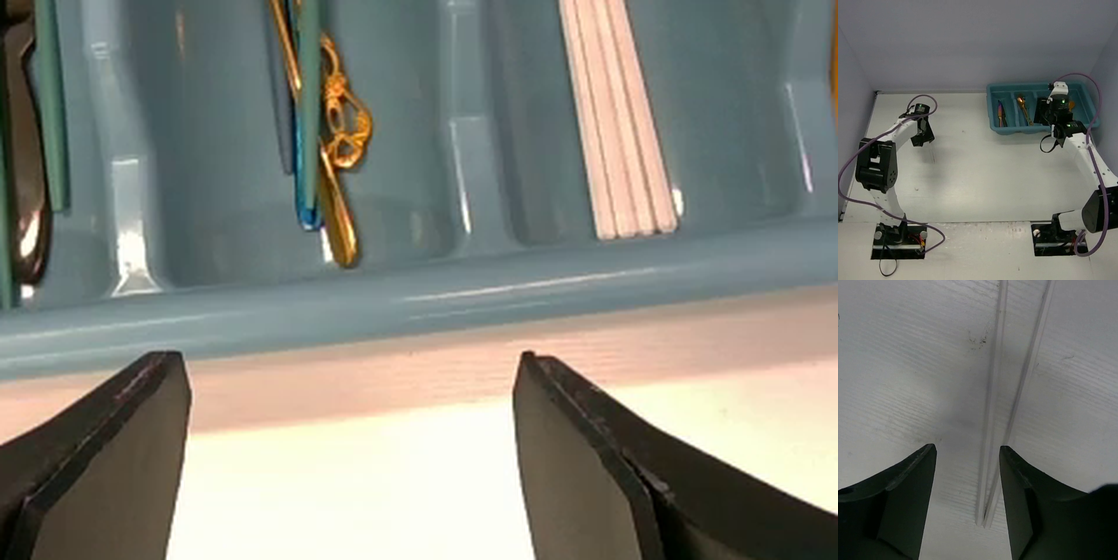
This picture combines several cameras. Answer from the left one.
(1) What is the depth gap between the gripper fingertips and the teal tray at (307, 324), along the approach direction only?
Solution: 7.8 cm
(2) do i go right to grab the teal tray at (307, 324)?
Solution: Nope
